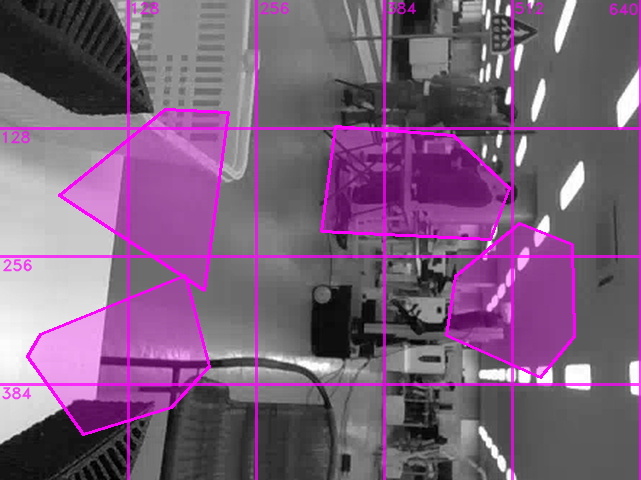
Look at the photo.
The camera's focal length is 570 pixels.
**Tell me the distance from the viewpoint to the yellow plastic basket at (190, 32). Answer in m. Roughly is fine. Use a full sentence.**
Relative to the camera, the yellow plastic basket at (190, 32) sits at a depth of 0.6m.

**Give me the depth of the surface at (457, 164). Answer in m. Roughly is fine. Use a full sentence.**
The surface at (457, 164) lies at roughly 5.8m from the camera.

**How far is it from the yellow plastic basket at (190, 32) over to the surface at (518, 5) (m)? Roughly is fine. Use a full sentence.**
The direct distance between the yellow plastic basket at (190, 32) and the surface at (518, 5) works out to 8.1m.

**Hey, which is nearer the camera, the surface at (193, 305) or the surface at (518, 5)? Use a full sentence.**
Comparing the surface at (193, 305) and the surface at (518, 5), the smaller distance from the camera belongs to the surface at (193, 305).

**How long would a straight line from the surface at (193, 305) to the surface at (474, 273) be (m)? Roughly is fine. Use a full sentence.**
The surface at (193, 305) and the surface at (474, 273) are 6.6m apart.

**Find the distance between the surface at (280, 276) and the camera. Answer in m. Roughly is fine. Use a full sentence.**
From the lens, the surface at (280, 276) is about 3.8m away.

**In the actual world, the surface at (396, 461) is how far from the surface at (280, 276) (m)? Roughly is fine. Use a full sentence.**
Going straight from the surface at (396, 461) to the surface at (280, 276) covers 5.2m.

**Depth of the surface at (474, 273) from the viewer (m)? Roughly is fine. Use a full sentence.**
The range from the camera to the surface at (474, 273) is 8.4m.

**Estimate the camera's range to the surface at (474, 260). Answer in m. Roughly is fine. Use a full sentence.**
From where the picture was taken, the surface at (474, 260) is about 8.5m away.

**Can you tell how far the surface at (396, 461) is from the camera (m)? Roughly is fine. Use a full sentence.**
Looking through the camera, the surface at (396, 461) is about 7.9m away.

